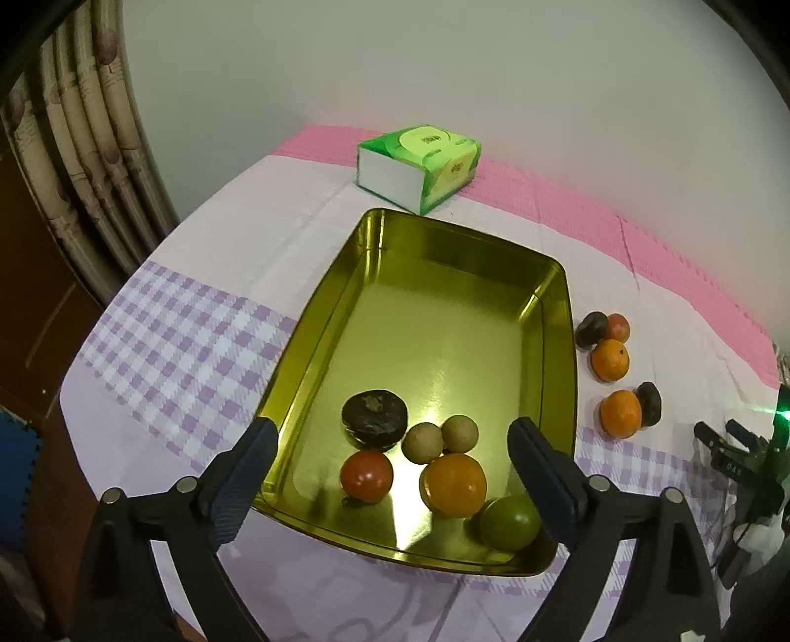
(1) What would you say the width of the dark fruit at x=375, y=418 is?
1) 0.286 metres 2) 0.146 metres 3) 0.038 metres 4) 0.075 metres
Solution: 3
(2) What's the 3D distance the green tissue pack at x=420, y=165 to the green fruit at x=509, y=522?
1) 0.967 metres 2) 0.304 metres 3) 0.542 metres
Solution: 2
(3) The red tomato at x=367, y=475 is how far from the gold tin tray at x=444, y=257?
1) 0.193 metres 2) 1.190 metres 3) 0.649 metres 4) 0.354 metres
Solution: 1
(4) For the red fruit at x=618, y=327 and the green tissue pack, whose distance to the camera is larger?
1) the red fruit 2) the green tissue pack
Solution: 2
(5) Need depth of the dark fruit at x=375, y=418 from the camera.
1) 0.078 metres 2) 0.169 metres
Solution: 2
